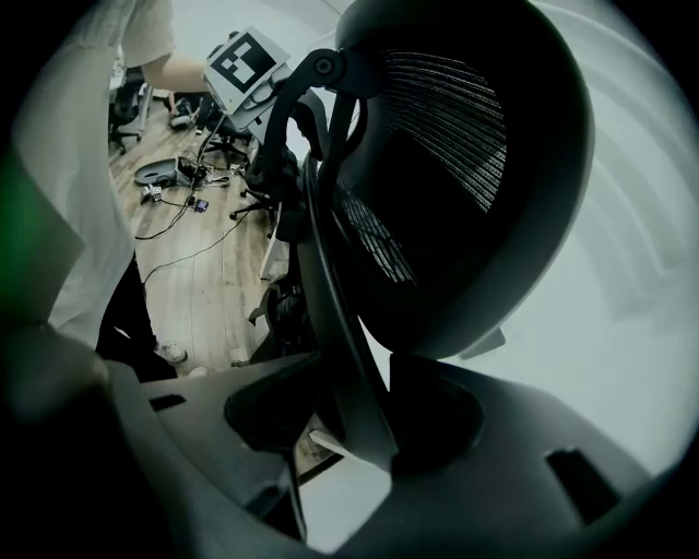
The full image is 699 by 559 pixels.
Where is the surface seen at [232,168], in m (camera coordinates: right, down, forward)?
(-1.235, -1.137, 1.323)

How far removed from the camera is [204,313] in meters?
0.73

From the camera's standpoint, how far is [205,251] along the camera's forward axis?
88.2cm

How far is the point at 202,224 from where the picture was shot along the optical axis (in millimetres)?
938

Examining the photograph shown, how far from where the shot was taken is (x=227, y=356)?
70.7 centimetres

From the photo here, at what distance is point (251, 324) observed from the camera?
869 millimetres

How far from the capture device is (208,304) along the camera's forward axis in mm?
765

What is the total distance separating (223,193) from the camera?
3.854 ft

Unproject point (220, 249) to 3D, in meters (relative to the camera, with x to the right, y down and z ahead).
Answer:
(-0.894, -0.190, 0.956)

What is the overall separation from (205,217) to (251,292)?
2.353 ft

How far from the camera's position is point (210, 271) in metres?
0.85

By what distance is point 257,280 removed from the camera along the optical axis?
40.53 inches

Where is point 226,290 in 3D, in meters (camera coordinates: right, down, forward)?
(-0.753, 0.085, 0.868)
